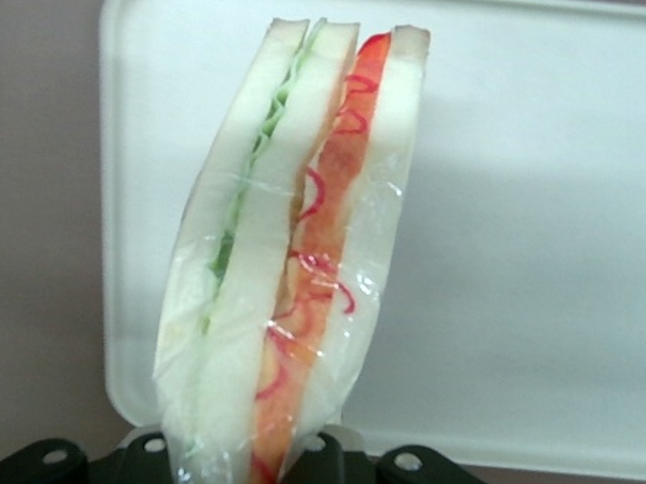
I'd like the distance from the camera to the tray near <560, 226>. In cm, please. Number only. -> 31.0
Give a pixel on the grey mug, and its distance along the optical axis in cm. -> Can't see any grey mug
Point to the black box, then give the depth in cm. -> Not in the image
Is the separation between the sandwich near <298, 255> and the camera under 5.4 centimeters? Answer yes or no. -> No
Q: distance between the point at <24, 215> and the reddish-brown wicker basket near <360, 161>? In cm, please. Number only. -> No reddish-brown wicker basket visible
